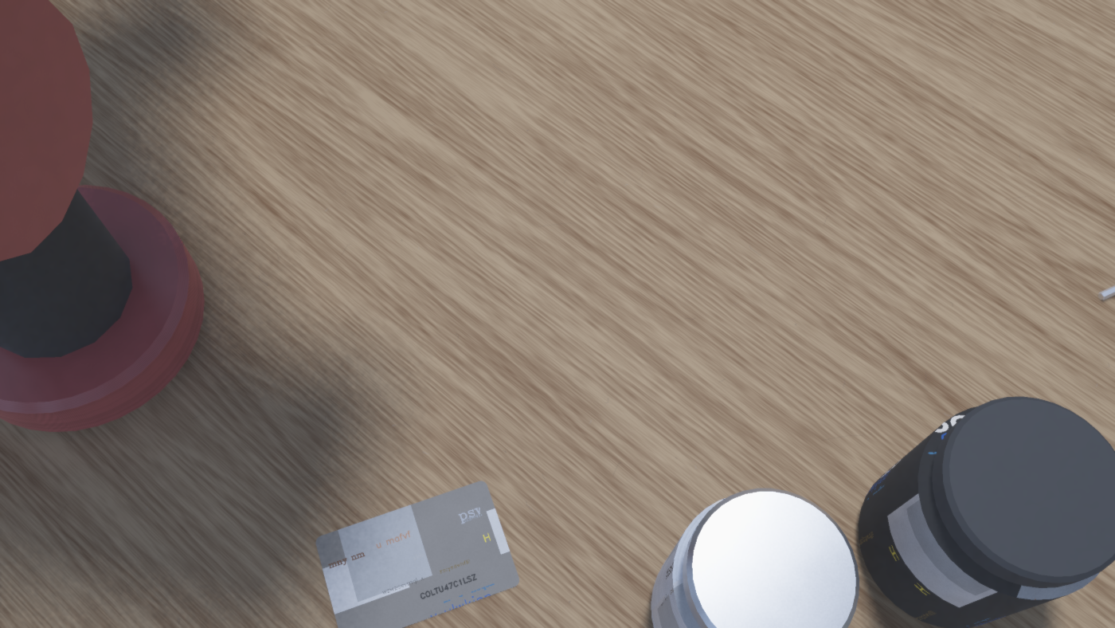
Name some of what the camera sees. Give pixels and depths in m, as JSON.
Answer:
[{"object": "jar", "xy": [992, 514], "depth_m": 0.388}]

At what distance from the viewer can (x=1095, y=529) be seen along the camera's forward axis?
38.6 centimetres

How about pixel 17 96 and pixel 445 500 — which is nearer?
pixel 17 96

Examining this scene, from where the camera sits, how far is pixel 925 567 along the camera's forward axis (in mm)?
421

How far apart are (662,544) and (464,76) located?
0.977 ft

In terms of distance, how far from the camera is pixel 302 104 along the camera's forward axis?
0.587 m

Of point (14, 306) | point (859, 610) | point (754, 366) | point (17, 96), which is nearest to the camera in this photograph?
point (17, 96)

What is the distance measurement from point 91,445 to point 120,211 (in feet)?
0.390

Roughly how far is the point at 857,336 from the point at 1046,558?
0.176 meters

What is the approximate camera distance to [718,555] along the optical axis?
0.385 m

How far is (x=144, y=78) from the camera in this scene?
1.941 feet

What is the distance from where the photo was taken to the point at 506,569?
0.477 meters

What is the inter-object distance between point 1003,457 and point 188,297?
1.248 feet

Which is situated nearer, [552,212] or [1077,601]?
[1077,601]

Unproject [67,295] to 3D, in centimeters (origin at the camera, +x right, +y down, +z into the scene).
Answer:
(-21.8, -0.8, 44.6)

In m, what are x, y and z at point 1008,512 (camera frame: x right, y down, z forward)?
(0.175, 0.077, 0.388)

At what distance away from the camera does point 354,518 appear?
486 millimetres

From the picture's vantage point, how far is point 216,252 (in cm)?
54.4
